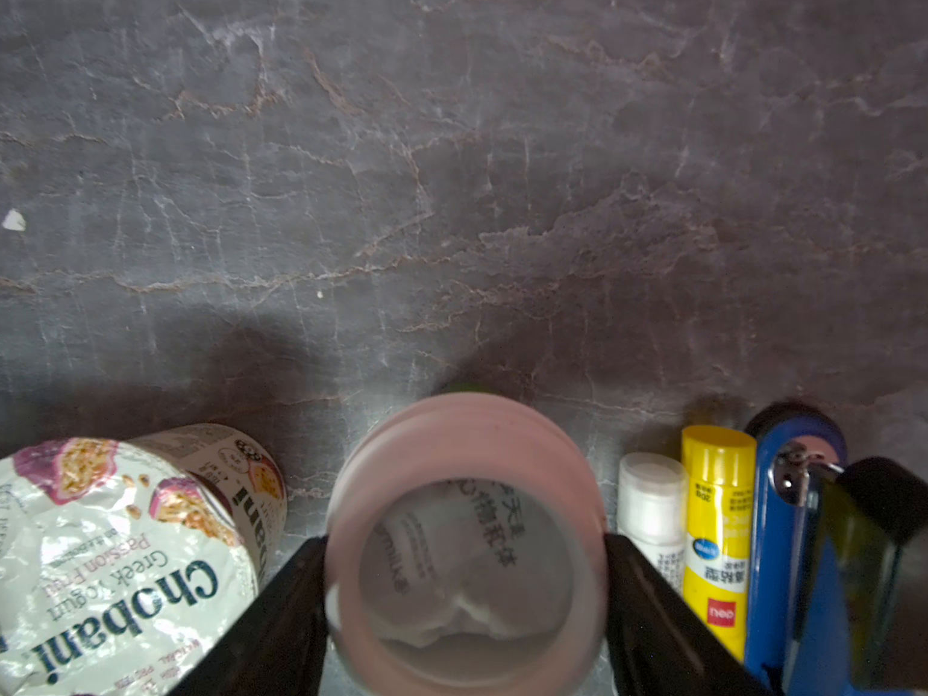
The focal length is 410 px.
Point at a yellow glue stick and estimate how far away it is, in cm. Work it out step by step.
Location: (717, 526)
Opposite edges: (689, 542), (750, 546)
Apparent size = √((750 - 689)² + (546 - 542)²) = 61 px
Real size ≈ 2.3 cm
Depth = focal length · real size / apparent size = 410 · 2.3 / 61 = 15.5 cm
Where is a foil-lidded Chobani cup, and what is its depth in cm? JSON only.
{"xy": [97, 572], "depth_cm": 12.3}
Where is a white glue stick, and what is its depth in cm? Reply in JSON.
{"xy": [652, 508], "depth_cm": 15.5}
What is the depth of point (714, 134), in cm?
16.4
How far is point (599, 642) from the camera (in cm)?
8.4
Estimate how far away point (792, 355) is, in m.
0.17
